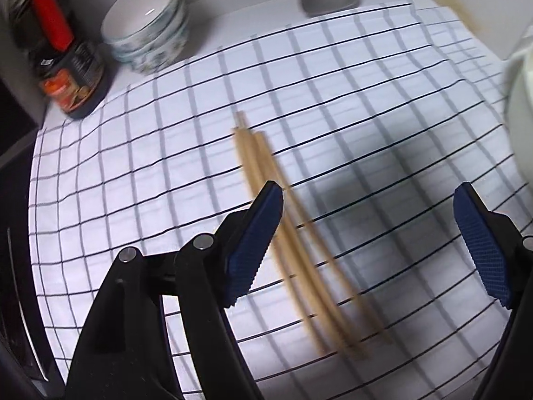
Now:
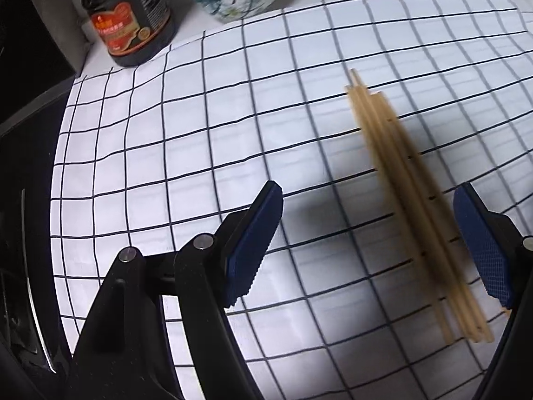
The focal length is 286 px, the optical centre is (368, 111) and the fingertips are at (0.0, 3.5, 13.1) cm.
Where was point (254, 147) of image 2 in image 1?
[163, 186]
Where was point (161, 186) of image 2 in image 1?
[103, 220]
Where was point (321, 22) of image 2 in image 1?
[215, 69]
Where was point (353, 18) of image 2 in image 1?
[244, 61]
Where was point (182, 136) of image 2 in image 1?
[115, 179]
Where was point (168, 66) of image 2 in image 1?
[103, 119]
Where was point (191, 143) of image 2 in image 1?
[120, 184]
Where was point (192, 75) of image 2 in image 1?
[119, 127]
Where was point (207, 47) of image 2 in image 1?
[130, 100]
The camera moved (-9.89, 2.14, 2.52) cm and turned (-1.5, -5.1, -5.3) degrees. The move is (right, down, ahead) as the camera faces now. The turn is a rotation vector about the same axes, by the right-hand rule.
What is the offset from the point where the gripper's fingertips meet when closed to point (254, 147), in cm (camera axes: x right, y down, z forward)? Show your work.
Match in image 1: (163, 186)
Lens distortion: too large to triangulate
Depth ≈ 22.4 cm
Right of the camera ≈ -9.5 cm
Down from the camera ≈ 3.0 cm
From the fingertips = (right, down, depth) - fingertips = (-9.5, 3.0, 22.4) - (0.0, 3.5, 13.1) = (-9.5, -0.5, 9.3) cm
If I closed now, would that point be between the fingertips? no
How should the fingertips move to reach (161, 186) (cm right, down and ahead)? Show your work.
Match in image 1: (103, 220)
Lens distortion: too large to triangulate
Depth ≈ 19.0 cm
Right of the camera ≈ -17.6 cm
Down from the camera ≈ 6.4 cm
From the fingertips = (right, down, depth) - fingertips = (-17.6, 6.4, 19.0) - (0.0, 3.5, 13.1) = (-17.6, 2.9, 5.9) cm
If I closed now, would that point be between the fingertips? no
